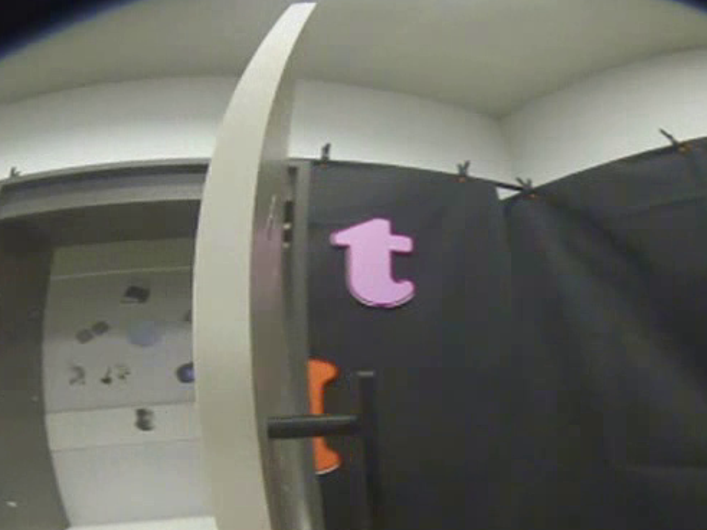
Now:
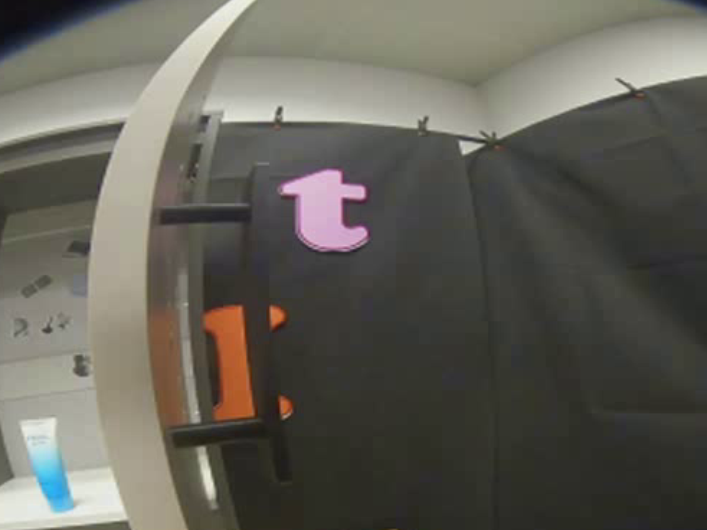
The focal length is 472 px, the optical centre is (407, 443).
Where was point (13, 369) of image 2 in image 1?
[69, 419]
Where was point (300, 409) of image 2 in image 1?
[345, 462]
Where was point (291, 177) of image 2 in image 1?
[342, 226]
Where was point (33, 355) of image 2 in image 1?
[91, 405]
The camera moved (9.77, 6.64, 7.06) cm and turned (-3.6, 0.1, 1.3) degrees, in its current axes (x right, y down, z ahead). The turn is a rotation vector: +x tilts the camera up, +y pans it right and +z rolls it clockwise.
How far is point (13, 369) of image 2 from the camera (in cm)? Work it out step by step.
In image 1: (69, 419)
Lens distortion: too large to triangulate
Estimated depth ≈ 58.8 cm
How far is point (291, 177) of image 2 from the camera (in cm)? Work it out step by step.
In image 1: (342, 226)
Lens distortion: too large to triangulate
Estimated depth ≈ 100.0 cm
